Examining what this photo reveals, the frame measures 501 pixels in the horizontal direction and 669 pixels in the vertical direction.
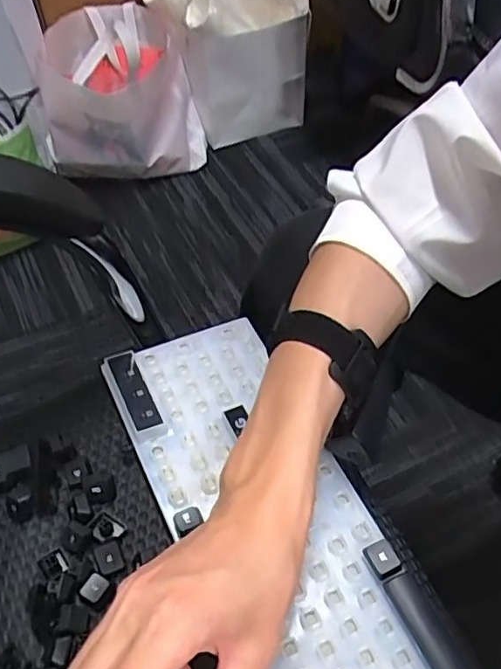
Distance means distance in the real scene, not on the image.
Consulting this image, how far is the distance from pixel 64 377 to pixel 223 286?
34.0 centimetres

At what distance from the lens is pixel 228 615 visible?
0.796 ft

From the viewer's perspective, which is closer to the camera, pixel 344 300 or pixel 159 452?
pixel 344 300

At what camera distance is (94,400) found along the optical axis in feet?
1.49

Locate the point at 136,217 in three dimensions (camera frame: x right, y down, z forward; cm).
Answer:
(-22.1, -22.2, 118.2)

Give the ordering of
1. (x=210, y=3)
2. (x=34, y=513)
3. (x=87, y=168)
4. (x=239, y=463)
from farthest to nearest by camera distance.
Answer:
(x=87, y=168)
(x=210, y=3)
(x=34, y=513)
(x=239, y=463)

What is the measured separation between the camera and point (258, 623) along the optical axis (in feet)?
0.83

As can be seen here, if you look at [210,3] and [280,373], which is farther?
[210,3]

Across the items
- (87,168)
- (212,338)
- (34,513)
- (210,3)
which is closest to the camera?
(34,513)

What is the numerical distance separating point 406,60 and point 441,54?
8.2 cm

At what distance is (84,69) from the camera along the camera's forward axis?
43.07 inches

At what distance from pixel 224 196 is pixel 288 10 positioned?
1.339ft

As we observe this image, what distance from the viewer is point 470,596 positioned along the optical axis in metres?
0.80

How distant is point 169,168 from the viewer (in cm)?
143.2

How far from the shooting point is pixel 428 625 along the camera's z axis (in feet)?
1.06

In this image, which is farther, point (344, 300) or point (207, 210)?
point (207, 210)

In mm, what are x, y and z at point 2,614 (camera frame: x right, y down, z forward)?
(-158, 179, 357)

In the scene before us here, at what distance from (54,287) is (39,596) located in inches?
37.76

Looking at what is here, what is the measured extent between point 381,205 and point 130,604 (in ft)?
0.87

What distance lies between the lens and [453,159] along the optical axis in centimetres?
33.8

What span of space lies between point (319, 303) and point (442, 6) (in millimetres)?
675

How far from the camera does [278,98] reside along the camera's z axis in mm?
1453

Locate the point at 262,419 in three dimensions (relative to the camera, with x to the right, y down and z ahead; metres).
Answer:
(0.007, 0.049, 0.327)
